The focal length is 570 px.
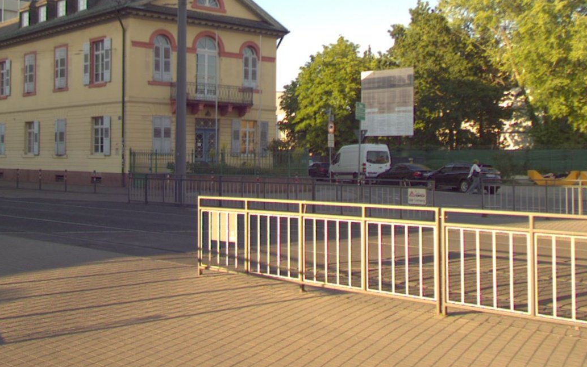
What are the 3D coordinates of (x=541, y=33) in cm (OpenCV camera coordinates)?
(2118, -1274, 5263)

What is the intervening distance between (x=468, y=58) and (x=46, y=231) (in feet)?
198

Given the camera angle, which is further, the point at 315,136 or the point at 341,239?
the point at 315,136

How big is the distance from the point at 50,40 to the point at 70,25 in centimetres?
267

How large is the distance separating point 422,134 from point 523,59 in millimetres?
11521

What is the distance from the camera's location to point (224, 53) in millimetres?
31101

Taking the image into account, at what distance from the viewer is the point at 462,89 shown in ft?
184

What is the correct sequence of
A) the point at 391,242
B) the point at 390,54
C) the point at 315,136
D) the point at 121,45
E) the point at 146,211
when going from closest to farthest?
the point at 391,242 < the point at 146,211 < the point at 121,45 < the point at 390,54 < the point at 315,136

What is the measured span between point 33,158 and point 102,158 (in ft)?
22.1

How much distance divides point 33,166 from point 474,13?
45576 millimetres

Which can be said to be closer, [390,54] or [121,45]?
[121,45]

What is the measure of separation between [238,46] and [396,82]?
25357 millimetres

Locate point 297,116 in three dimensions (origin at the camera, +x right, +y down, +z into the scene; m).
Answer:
(0.43, -8.91, 78.23)

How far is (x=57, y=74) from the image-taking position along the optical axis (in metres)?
30.7

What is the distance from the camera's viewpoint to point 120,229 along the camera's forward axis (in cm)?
1162

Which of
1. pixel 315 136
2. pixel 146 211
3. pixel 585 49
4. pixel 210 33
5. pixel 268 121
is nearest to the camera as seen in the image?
pixel 146 211

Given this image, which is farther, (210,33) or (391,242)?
(210,33)

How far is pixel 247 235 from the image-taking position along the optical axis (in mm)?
10879

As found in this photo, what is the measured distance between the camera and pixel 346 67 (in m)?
73.8

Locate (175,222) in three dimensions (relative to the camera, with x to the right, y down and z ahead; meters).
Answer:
(-2.77, 0.90, 13.09)

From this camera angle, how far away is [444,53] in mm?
57735

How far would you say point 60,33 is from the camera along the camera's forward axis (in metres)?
30.5

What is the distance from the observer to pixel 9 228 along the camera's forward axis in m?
11.5
